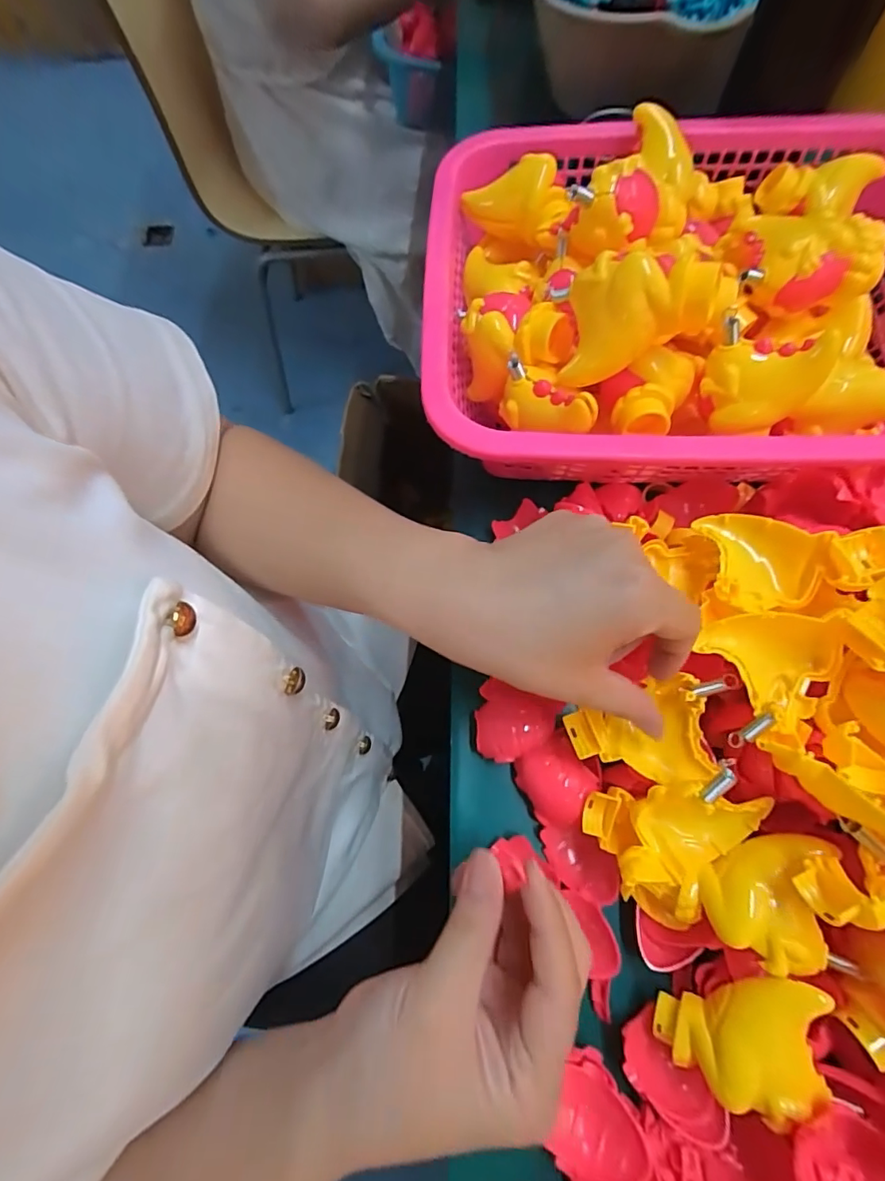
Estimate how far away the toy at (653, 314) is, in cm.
25.5
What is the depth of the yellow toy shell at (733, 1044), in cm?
22.2
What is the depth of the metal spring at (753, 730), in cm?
22.9
